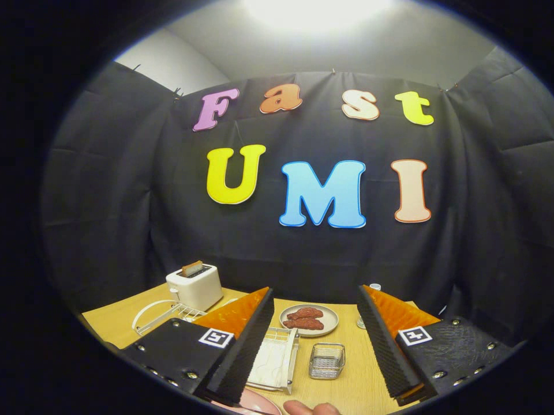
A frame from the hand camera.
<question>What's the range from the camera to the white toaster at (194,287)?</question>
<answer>53.9 centimeters</answer>
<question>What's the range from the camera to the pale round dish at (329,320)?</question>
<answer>50.7 centimeters</answer>
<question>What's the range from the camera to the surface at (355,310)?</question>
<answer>55.2 centimeters</answer>
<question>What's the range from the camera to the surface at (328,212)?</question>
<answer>68.6 centimeters</answer>
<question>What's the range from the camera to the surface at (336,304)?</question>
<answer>65.3 centimeters</answer>
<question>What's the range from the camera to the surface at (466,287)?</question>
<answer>39.2 centimeters</answer>
